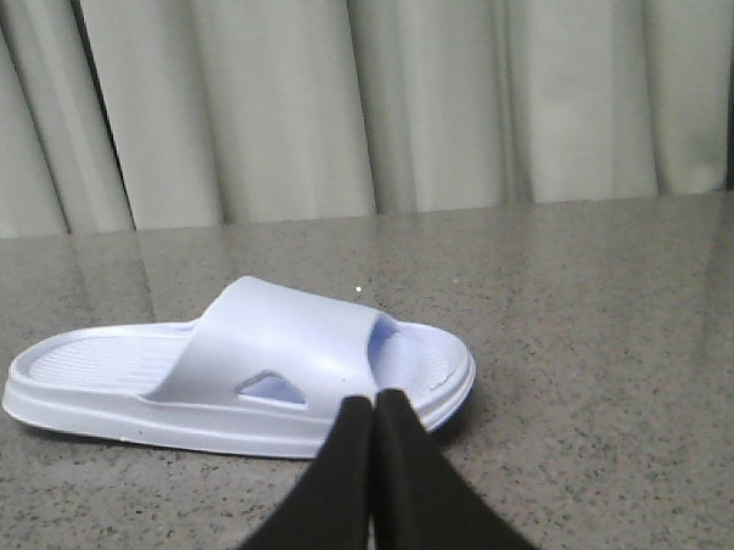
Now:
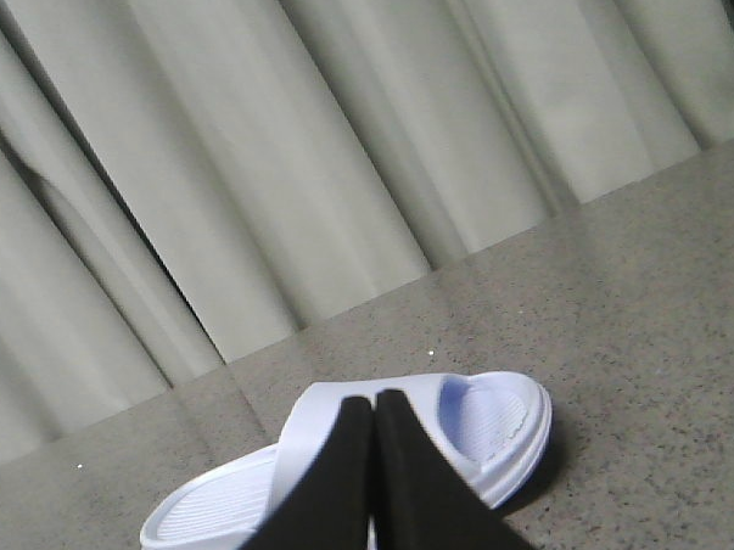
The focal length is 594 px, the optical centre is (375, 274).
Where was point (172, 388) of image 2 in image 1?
[69, 234]
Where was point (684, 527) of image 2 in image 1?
[566, 518]
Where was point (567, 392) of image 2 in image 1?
[484, 366]
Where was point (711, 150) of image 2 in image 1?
[666, 197]
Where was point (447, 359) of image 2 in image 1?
[373, 300]
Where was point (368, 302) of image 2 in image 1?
[304, 221]
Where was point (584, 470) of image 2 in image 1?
[484, 440]
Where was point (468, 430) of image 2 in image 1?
[386, 370]
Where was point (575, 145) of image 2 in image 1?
[553, 145]
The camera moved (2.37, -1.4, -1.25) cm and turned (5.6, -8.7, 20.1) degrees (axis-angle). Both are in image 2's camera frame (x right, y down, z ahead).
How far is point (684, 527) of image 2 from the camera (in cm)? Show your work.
In image 1: (566, 518)
Lens distortion: small
Without the rotation = (566, 518) rotated by (-5.6, 8.7, -20.1) degrees = (775, 501)
Shift in x = 775 − 684 = 91 px
Pixels from centre = 775 − 375 = 400 px
Depth = (focal length × move right − pixels from centre × move ahead) / shift = (594 × 2.37 − 400 × (-1.25)) / 91 = (1407.78 − (-500)) / 91 = 1907.78 / 91 = 21.0 cm
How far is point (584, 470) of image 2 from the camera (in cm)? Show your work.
In image 1: (484, 440)
Lens distortion: small
Without the rotation = (484, 440) rotated by (-5.6, 8.7, -20.1) degrees = (650, 445)
Shift in x = 650 − 584 = 66 px
Pixels from centre = 650 − 375 = 275 px
Depth = (focal length × move right − pixels from centre × move ahead) / shift = (594 × 2.37 − 275 × (-1.25)) / 66 = (1407.78 − (-343.75)) / 66 = 1751.53 / 66 = 26.5 cm
